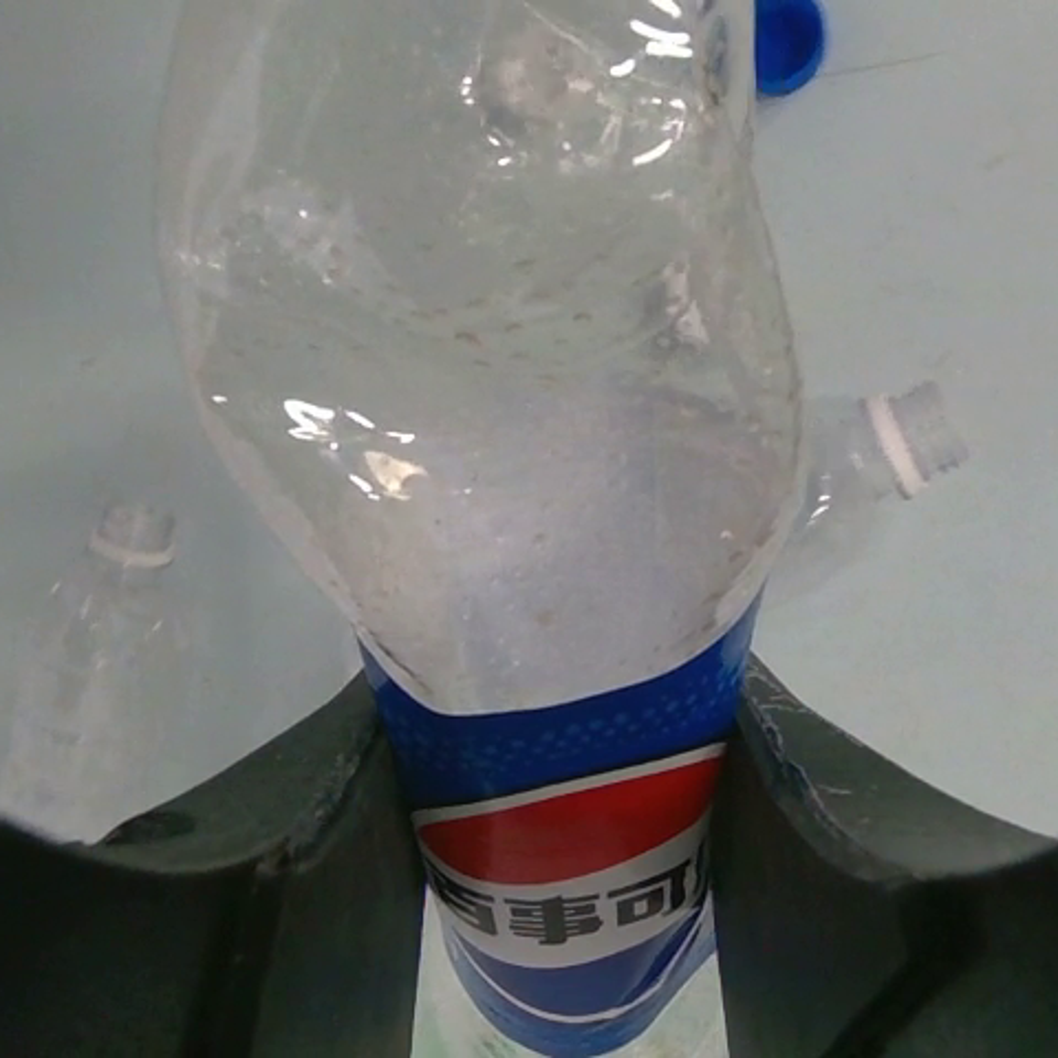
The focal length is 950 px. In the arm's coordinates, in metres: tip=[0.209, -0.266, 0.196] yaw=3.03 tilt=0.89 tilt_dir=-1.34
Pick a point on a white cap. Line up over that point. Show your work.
White cap: pixel (920, 446)
Going straight down, the gripper lands at: (792, 552)
Offset right in the picture ≈ 0.042 m
Offset up in the picture ≈ 0.035 m
Picture right, in the arm's axes = (cos(yaw), sin(yaw)) = (cos(3.03), sin(3.03)) = (-0.994, 0.111)
Picture up, in the arm's axes = (-sin(yaw), cos(yaw)) = (-0.111, -0.994)
Move = offset right · picture right + offset up · picture up = 0.042 · (-0.994, 0.111) + 0.035 · (-0.111, -0.994) = (-0.046, -0.030) m
New position = tip + move = (0.209, -0.266) + (-0.046, -0.030) = (0.163, -0.296) m
Length of the move = √((-0.046)² + (-0.030)²) = 0.055 m
Lined up before moving (within 0.02 m)? 0.055 ≥ 0.02, so no
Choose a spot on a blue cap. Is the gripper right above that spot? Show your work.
Blue cap: pixel (776, 56)
Going straight down, the gripper lands at: (792, 552)
Offset right in the picture ≈ -0.005 m
Offset up in the picture ≈ 0.162 m
Picture right, in the arm's axes = (cos(yaw), sin(yaw)) = (cos(3.03), sin(3.03)) = (-0.994, 0.111)
Picture up, in the arm's axes = (-sin(yaw), cos(yaw)) = (-0.111, -0.994)
Move = offset right · picture right + offset up · picture up = -0.005 · (-0.994, 0.111) + 0.162 · (-0.111, -0.994) = (-0.013, -0.162) m
New position = tip + move = (0.209, -0.266) + (-0.013, -0.162) = (0.196, -0.428) m
Length of the move = √((-0.013)² + (-0.162)²) = 0.163 m
Lined up (within 0.02 m)? 0.163 ≥ 0.02, so no
